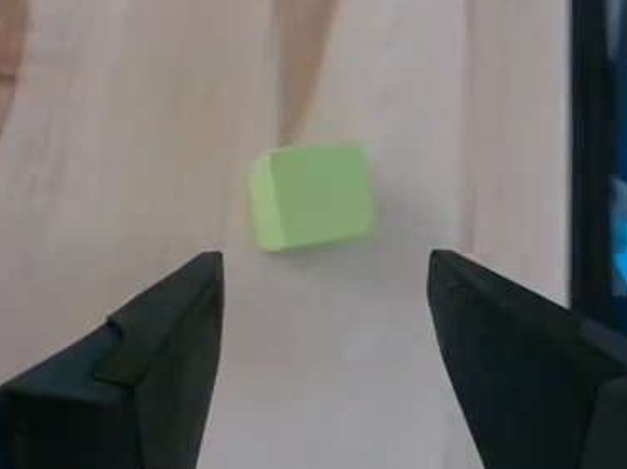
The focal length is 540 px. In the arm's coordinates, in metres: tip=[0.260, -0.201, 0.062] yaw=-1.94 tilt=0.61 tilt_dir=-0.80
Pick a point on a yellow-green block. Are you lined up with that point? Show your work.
Yellow-green block: pixel (314, 194)
Going straight down, the gripper lands at: (253, 284)
Offset right in the picture ≈ 0.011 m
Offset up in the picture ≈ 0.025 m
Picture right, in the arm's axes = (cos(yaw), sin(yaw)) = (cos(-1.94), sin(-1.94)) = (-0.361, -0.933)
Picture up, in the arm's axes = (-sin(yaw), cos(yaw)) = (0.933, -0.361)
Move = offset right * picture right + offset up * picture up = 0.011 * (-0.361, -0.933) + 0.025 * (0.933, -0.361) = (0.019, -0.019) m
Goal = tip + move = (0.260, -0.201) + (0.019, -0.019) = (0.279, -0.220) m
Distance to move = sqrt(0.019^2 + (-0.019)^2) = 0.027 m
Lined up (within 0.02 m)? 0.027 >= 0.02, so no
